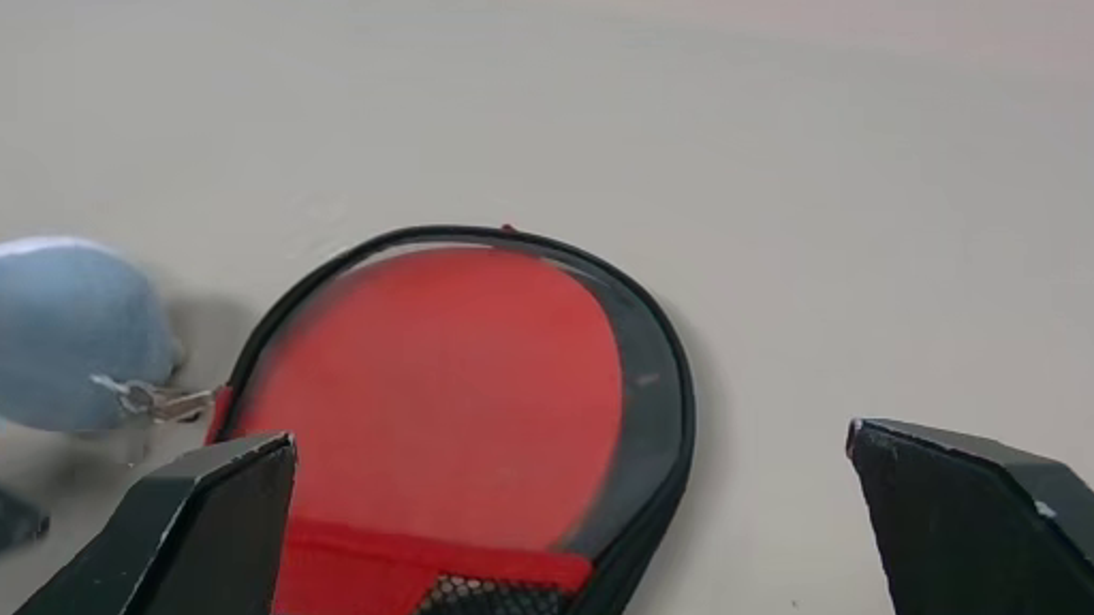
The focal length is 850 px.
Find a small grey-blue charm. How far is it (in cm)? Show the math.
Position in the image: (26, 329)
Endpoints: (30, 238), (30, 428)
Apparent size = 428 - 238 = 190 px
True size ≈ 6.7 cm
Depth = focal length * true size / apparent size = 850 * 6.7 / 190 = 30.0 cm
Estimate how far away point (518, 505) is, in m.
0.27
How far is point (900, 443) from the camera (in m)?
0.09
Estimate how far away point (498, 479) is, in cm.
27.7
